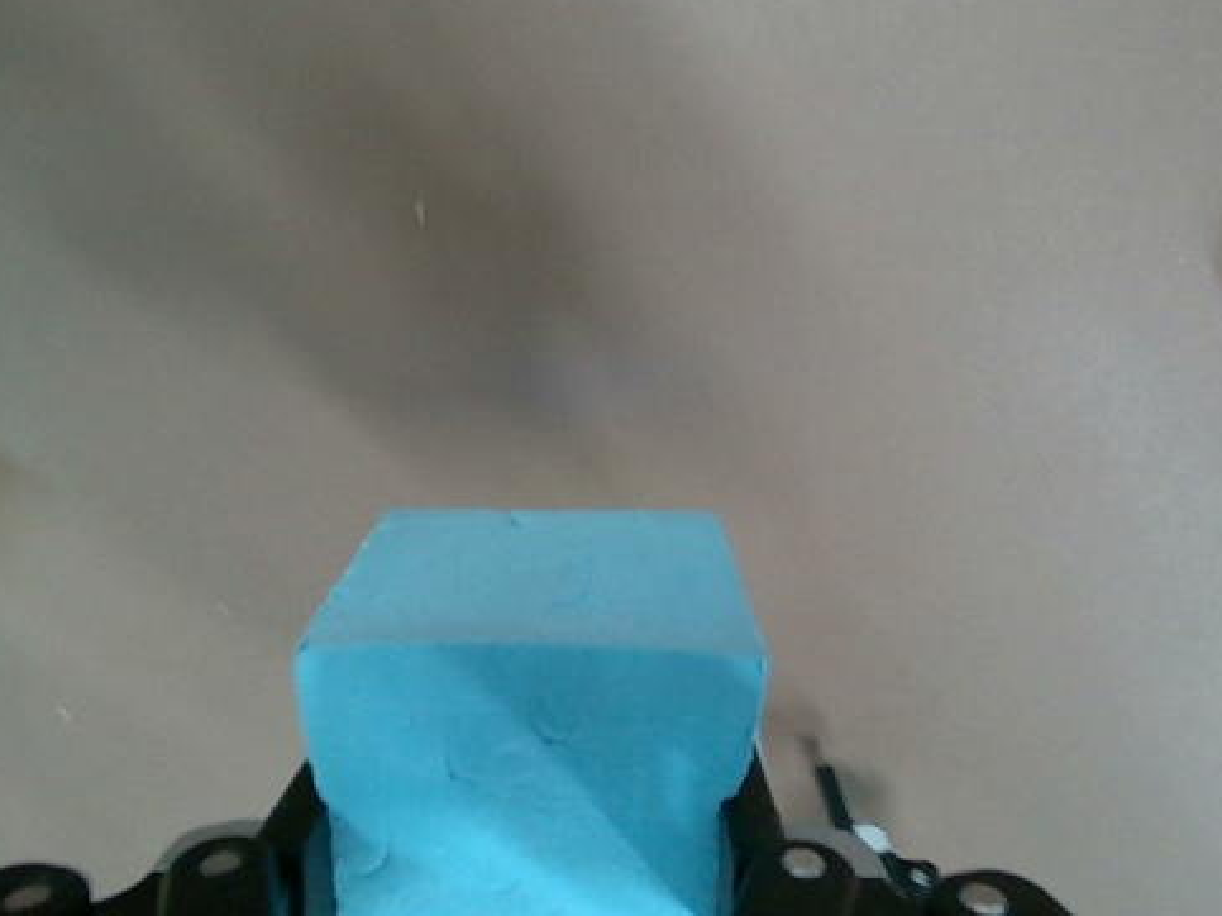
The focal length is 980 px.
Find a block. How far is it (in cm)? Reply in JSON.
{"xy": [532, 689], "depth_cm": 12.0}
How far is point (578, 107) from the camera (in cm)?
27.6
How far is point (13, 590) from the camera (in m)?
0.370
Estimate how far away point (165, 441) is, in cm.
33.4
